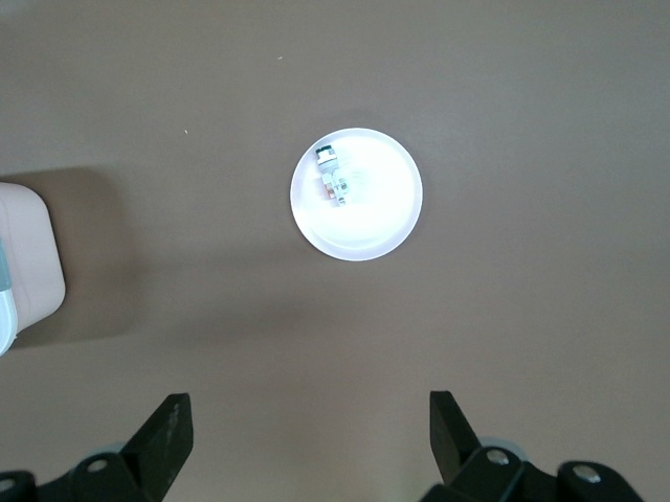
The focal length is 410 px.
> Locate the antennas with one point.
This photo doesn't show any antennas.
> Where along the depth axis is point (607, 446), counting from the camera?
~64.3 cm
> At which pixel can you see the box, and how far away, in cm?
(27, 263), 51.5 cm
